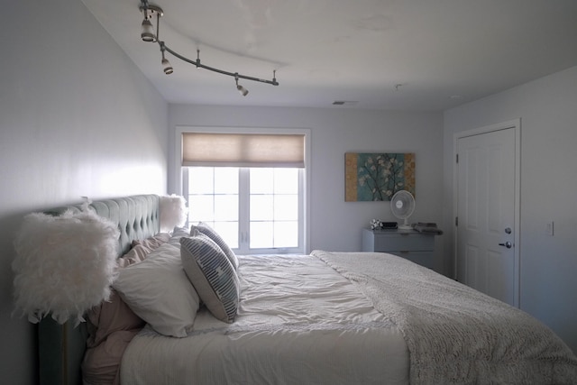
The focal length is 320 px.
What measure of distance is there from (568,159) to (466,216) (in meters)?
1.32

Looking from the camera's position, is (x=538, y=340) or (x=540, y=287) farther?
(x=540, y=287)

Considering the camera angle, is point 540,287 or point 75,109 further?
point 540,287

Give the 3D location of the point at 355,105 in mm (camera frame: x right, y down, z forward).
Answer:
(802, -1044, 3820)

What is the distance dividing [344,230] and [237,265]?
2.02 meters

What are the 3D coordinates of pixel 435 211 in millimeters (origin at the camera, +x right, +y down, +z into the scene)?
(1912, 247, 4176)

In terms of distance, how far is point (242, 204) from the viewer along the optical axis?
13.0 feet

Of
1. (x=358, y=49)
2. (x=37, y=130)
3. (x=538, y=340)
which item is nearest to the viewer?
(x=37, y=130)

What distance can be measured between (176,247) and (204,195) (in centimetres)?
206

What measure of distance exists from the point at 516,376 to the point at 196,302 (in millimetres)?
1476

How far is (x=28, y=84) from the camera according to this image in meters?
1.16

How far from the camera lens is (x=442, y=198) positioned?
418cm

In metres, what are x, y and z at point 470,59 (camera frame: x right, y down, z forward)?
(1.38, -1.01, 2.44)

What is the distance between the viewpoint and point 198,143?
3.85 meters

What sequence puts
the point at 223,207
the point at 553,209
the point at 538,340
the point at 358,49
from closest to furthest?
1. the point at 538,340
2. the point at 358,49
3. the point at 553,209
4. the point at 223,207

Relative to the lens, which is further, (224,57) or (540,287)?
(540,287)

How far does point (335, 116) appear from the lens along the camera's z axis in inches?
158

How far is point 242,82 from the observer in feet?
9.73

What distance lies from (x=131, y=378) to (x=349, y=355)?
2.89 ft

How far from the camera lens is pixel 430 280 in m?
2.12

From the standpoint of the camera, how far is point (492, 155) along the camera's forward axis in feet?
11.0

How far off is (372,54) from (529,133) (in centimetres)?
178

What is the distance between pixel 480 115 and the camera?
11.7 ft
